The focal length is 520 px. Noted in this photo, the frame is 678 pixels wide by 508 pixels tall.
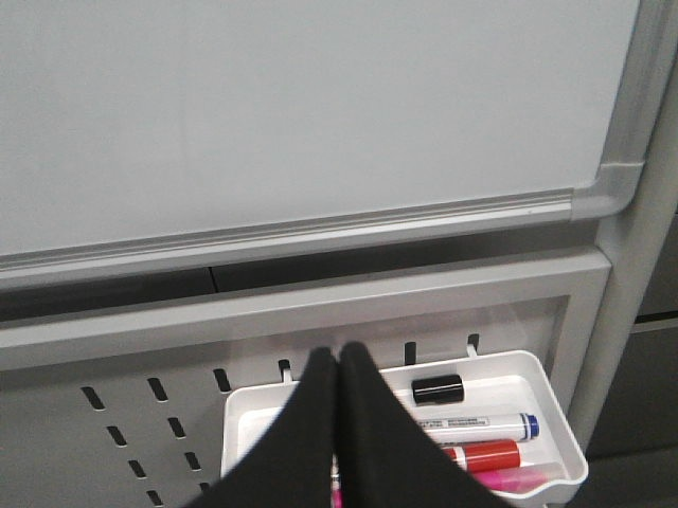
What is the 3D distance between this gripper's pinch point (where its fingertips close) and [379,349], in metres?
0.223

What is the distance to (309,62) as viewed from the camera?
0.692ft

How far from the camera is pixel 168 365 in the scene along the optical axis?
32.0 cm

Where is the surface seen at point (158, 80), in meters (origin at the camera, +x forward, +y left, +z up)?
(0.206, 0.073, 0.064)

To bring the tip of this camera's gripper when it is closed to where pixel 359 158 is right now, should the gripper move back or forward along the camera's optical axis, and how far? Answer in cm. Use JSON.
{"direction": "forward", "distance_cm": 12.2}

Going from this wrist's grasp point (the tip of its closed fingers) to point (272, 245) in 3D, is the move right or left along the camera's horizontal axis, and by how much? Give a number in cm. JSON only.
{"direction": "left", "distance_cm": 3.5}

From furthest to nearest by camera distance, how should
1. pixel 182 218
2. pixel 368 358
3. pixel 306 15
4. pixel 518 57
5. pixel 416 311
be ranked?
pixel 416 311
pixel 182 218
pixel 518 57
pixel 306 15
pixel 368 358

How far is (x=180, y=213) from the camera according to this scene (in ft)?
0.803

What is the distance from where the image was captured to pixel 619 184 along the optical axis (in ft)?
0.850

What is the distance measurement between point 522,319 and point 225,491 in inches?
11.57

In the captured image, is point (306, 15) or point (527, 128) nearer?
point (306, 15)

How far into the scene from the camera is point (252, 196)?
24.3 cm

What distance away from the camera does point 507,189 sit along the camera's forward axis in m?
0.263

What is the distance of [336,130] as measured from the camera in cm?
23.0

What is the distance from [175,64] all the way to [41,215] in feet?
0.323

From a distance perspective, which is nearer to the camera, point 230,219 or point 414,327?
point 230,219

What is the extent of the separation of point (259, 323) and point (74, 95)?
147mm

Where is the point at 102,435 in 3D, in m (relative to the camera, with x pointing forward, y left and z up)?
(0.357, 0.164, -0.131)

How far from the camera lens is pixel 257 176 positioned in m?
0.237

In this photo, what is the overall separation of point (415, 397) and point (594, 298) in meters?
0.123

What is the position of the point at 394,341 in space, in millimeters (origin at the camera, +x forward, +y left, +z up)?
(336, -33, -64)

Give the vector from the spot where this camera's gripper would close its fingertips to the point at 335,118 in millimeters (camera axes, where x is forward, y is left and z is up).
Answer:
(109, 4, 86)

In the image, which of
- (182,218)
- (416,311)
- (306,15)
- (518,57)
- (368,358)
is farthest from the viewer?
(416,311)

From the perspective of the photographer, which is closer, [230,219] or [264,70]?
[264,70]

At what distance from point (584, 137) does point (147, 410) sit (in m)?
0.309

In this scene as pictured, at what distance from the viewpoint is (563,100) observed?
0.235m

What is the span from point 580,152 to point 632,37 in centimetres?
5.5
